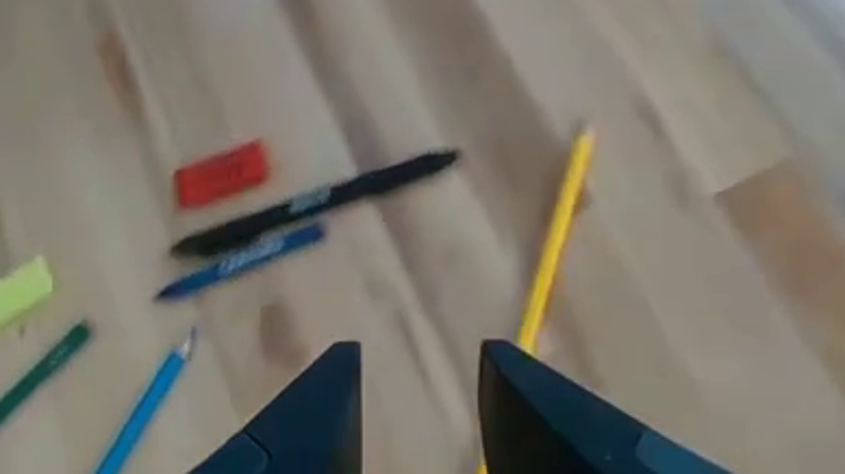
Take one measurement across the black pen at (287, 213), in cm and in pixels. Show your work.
Real span ≈ 14.4 cm
Edges: (178, 253), (458, 152)
Span in the image = √((458 − 178)² + (253 − 152)²) = 298 px
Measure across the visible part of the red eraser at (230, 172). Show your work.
Real span ≈ 4.8 cm
Edges: (177, 191), (265, 160)
Span in the image = √((265 − 177)² + (191 − 160)²) = 93 px
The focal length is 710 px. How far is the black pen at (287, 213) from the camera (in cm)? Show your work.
Depth = focal length × real span / span in the image = 710 × 14.4 / 298 = 34.3 cm
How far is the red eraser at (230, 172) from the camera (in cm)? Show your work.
Depth = focal length × real span / span in the image = 710 × 4.8 / 93 = 36.6 cm
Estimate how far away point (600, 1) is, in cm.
34.0
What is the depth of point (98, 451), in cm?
33.1
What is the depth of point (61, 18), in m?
0.408
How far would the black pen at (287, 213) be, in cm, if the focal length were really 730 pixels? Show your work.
Depth = focal length × real span / span in the image = 730 × 14.4 / 298 = 35.3 cm
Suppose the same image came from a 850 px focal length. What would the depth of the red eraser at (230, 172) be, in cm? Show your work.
Depth = focal length × real span / span in the image = 850 × 4.8 / 93 = 43.9 cm
